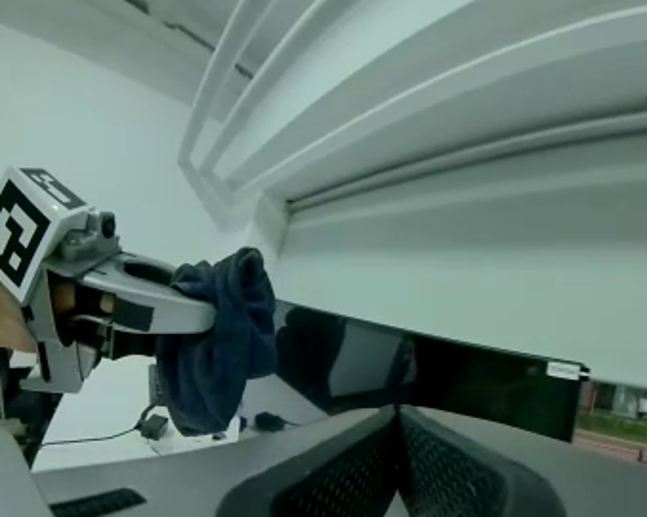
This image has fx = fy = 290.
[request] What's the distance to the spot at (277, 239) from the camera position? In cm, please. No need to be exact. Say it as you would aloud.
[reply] one hundred eighty-five centimetres
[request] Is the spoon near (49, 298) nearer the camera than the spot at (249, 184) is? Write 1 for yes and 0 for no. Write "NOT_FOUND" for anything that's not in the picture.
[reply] NOT_FOUND
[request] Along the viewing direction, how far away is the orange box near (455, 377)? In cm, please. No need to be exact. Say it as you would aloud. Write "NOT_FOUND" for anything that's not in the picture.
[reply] NOT_FOUND
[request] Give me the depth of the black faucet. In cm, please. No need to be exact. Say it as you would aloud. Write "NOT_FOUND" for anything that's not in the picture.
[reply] NOT_FOUND
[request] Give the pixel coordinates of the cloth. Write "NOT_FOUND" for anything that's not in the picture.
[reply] (226, 325)
